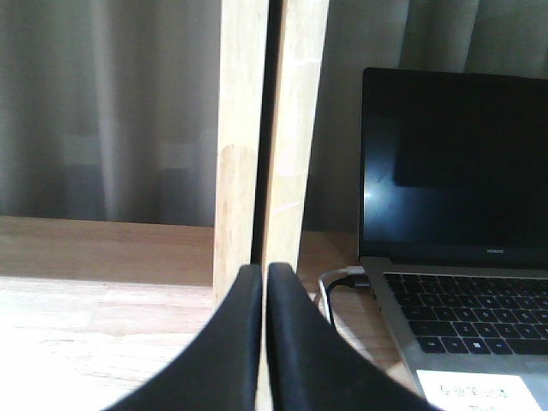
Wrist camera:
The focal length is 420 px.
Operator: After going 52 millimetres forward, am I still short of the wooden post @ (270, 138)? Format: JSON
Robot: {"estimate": true}
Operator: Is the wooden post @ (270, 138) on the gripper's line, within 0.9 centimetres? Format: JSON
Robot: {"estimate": false}
